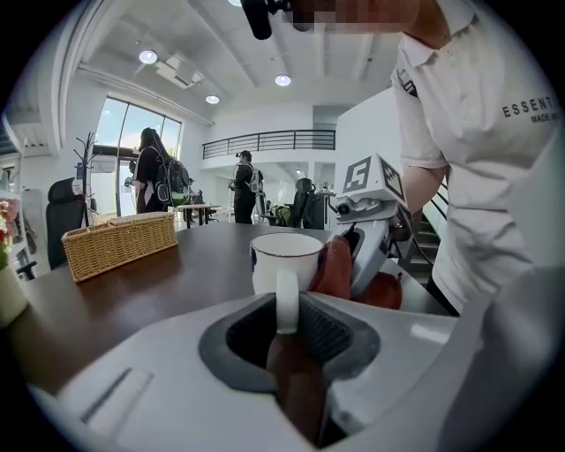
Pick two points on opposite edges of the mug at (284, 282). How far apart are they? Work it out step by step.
Physical span ~ 5.4 cm
Endpoints: (252, 274), (307, 288)
Apparent span = sqrt((307 - 252)**2 + (288 - 274)**2) = 57 px
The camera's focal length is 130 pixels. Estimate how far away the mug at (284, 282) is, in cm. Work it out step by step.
Depth = focal length * physical span / apparent span = 130 * 5.4 / 57 = 12.3 cm
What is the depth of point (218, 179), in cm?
560.1
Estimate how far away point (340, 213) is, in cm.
20.3
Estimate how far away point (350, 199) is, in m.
0.185
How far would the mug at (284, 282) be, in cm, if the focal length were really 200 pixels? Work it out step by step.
Depth = focal length * physical span / apparent span = 200 * 5.4 / 57 = 18.9 cm
